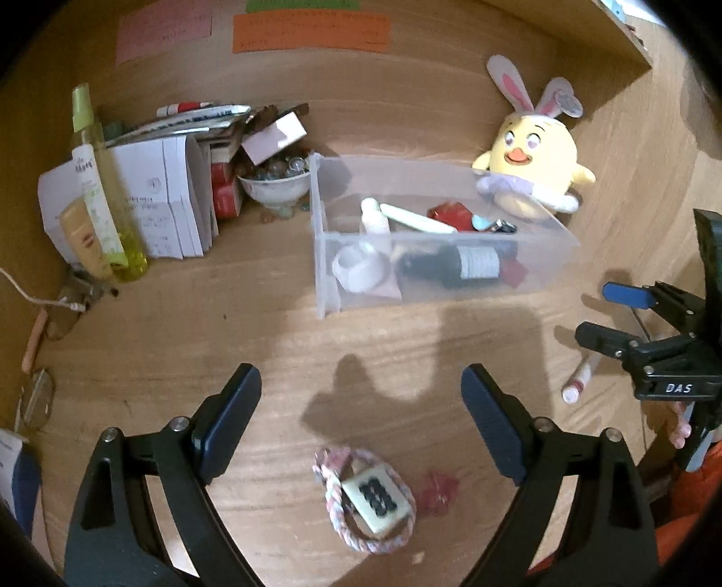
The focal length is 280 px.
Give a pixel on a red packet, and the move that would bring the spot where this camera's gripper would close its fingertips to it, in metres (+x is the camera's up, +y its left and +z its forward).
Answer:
(451, 211), offset (0.128, -0.106, 0.171)

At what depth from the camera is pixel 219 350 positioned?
0.188 m

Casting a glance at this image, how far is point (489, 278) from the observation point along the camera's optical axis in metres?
0.233

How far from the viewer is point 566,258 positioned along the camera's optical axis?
0.230 meters

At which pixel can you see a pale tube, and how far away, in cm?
[419,221], 28.1 cm

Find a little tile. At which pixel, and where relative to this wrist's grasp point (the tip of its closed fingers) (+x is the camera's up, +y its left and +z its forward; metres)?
(368, 496), offset (-0.070, -0.004, -0.016)

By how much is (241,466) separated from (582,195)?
0.557 m

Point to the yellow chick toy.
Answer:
(533,166)

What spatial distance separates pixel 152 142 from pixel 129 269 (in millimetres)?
138

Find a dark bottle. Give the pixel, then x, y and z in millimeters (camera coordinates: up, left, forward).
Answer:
[456, 268], at (19, -77, 213)

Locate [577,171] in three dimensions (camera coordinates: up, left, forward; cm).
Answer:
(17.3, -31.2, 27.8)

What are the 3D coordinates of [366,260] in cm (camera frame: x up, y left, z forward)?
(2.2, -0.4, 18.7)

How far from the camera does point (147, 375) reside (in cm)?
16.2

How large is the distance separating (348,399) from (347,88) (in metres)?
0.378

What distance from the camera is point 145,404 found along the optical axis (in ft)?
0.477

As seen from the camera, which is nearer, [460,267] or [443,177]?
[460,267]

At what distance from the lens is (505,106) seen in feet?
1.169

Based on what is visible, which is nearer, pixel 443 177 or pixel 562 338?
pixel 562 338

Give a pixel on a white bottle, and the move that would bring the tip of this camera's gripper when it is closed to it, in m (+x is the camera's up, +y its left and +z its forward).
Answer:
[374,216], offset (0.117, -0.016, 0.166)

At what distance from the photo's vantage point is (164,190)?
198mm

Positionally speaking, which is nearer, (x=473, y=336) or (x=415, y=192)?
(x=473, y=336)

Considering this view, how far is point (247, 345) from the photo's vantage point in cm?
19.5

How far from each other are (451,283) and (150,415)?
0.262m
